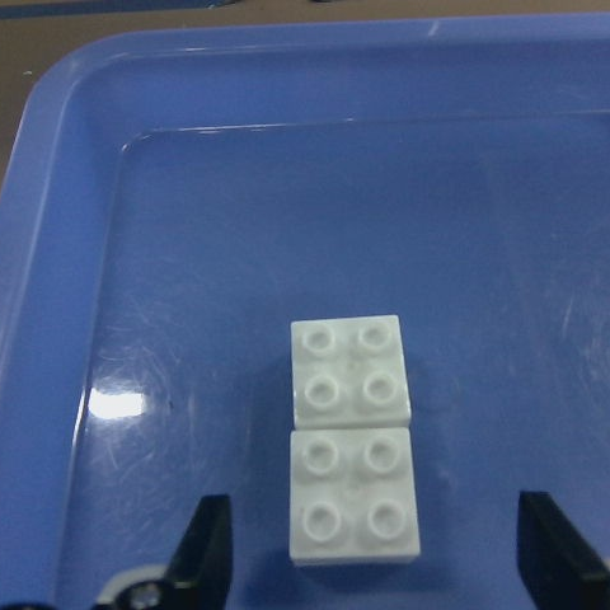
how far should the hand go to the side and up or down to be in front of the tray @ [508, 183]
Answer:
right by 5.7 cm, up by 9.6 cm
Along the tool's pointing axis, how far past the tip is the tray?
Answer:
7.9 cm
